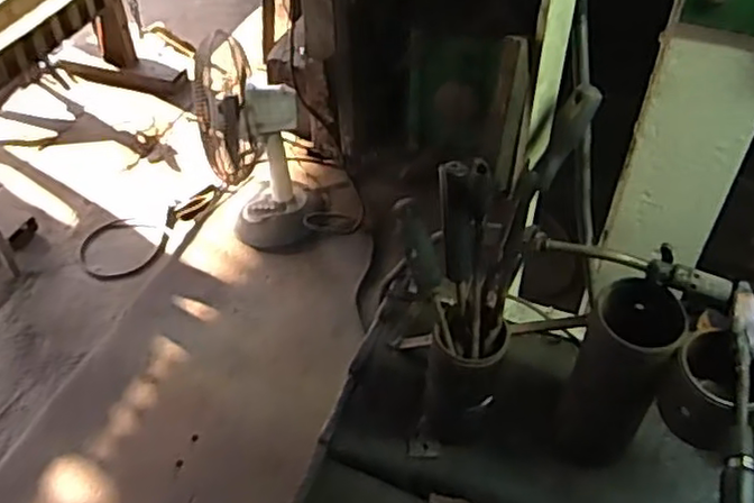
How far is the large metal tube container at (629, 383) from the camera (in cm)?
77.7
